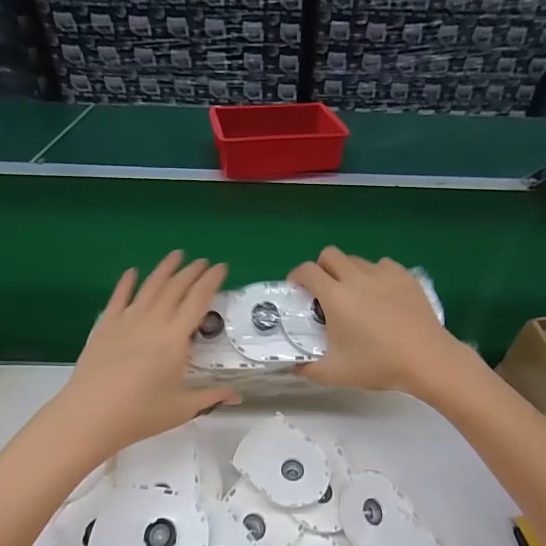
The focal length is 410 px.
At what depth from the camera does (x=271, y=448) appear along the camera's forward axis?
33.5cm

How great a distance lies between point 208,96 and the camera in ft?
6.92

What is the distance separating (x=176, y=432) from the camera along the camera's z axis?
12.95 inches

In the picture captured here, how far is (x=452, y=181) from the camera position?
0.79 m

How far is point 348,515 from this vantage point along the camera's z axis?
12.17 inches

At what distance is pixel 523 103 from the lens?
2.22 meters

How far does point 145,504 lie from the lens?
276mm

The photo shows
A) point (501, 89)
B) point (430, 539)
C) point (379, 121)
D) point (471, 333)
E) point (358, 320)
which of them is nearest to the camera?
point (358, 320)

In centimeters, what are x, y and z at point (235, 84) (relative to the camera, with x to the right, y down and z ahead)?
(-19.0, -95.5, 205.5)

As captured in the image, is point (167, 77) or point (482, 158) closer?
point (482, 158)

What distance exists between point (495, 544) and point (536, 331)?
17.5 centimetres

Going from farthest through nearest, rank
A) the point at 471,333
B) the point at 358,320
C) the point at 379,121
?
the point at 379,121
the point at 471,333
the point at 358,320

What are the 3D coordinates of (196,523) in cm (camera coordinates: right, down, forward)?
(-5.1, 16.8, 27.1)

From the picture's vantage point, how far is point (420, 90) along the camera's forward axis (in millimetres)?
2116

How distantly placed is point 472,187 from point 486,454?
0.69m

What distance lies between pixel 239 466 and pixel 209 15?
6.746ft

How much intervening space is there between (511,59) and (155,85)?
5.881 ft

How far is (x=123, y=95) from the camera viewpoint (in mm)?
2144

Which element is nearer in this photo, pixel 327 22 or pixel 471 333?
pixel 471 333

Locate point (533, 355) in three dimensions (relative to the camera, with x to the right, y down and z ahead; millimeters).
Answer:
(232, 74, 361)

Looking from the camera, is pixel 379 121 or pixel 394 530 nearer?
pixel 394 530

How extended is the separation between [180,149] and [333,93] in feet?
4.18

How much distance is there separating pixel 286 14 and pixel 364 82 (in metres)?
0.52
